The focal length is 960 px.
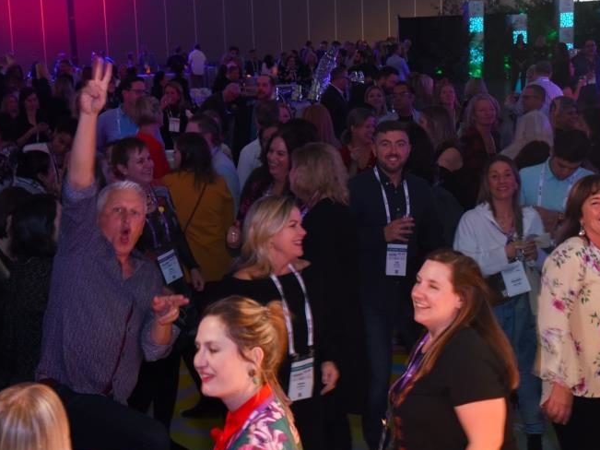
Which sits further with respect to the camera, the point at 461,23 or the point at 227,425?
the point at 461,23

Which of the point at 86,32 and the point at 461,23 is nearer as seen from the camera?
the point at 461,23

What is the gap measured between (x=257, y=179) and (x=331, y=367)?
1.55 m

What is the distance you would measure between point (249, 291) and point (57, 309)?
24.4 inches

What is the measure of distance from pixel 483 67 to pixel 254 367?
38.1 ft

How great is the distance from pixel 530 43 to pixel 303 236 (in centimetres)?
1003

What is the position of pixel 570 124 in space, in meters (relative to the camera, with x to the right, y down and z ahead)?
(1.57, -0.59, 5.63)

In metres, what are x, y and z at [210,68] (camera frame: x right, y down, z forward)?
(-1.78, -3.11, 19.01)

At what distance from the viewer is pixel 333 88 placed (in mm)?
8512

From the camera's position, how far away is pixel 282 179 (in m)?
4.57

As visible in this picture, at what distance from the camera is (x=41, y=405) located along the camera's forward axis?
208 cm

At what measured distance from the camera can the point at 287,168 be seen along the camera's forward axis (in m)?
4.57

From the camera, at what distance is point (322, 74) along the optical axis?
1064cm

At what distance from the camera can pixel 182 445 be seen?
453 cm

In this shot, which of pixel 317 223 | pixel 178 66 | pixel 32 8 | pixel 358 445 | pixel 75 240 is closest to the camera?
pixel 75 240

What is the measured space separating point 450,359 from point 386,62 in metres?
11.3

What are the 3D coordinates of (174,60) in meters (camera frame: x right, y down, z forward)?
(-1.92, -2.52, 14.61)

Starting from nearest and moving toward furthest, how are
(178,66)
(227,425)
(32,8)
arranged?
(227,425) < (178,66) < (32,8)

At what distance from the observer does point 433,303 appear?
104 inches

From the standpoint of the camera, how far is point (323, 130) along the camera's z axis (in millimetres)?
5930

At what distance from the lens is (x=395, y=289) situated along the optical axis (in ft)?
14.0

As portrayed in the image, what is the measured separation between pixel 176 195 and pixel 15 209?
4.60ft

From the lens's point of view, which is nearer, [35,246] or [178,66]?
[35,246]
